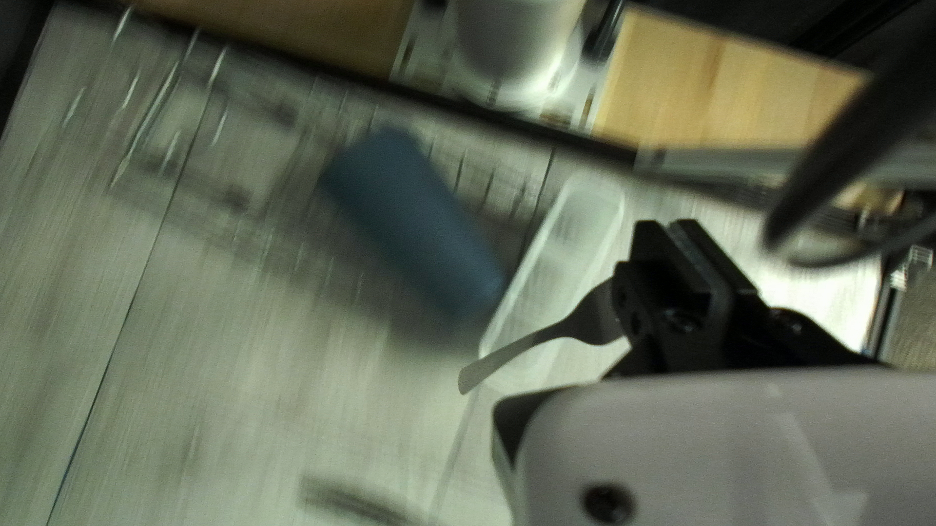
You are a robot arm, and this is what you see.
| object width the blue cup seen at 419,230 | 6.5 cm |
| the blue cup seen at 419,230 camera range | 35.1 cm |
| real length of the blue cup seen at 419,230 | 14.9 cm |
